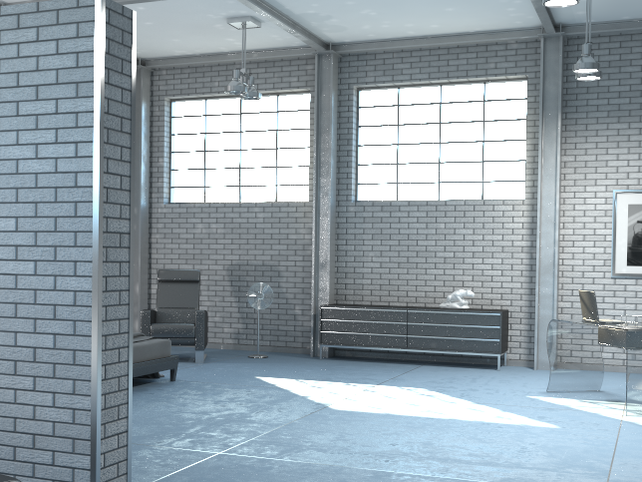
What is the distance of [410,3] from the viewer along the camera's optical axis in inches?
377

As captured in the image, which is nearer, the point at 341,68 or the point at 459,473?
the point at 459,473

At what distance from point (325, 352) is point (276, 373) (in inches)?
71.5

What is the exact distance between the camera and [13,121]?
14.5ft

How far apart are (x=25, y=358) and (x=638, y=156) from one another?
26.2 feet

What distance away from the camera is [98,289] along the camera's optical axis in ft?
13.8

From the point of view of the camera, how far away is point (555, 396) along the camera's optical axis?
27.3 feet

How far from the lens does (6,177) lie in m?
4.42

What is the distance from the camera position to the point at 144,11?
9986 millimetres

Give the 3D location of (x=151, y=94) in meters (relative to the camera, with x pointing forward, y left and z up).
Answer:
(12.58, 2.41, 2.07)

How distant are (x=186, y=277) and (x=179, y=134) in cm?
250

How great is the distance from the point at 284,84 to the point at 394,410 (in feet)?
19.0

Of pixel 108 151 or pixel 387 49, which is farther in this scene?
pixel 387 49

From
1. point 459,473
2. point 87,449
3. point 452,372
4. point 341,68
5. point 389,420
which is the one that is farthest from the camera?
point 341,68

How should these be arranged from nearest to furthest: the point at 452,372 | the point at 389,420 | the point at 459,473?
the point at 459,473 → the point at 389,420 → the point at 452,372

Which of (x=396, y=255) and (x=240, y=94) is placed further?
(x=396, y=255)

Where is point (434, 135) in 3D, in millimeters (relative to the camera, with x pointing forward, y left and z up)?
(11324, -1434, 1337)

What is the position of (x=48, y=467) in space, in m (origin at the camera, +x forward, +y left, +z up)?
(4.29, 1.35, -1.12)

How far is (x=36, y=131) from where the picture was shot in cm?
436

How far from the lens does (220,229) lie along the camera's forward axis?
12.1 metres

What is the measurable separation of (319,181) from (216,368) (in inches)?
114

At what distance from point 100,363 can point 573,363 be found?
223 inches

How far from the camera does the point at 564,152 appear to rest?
10.6 metres
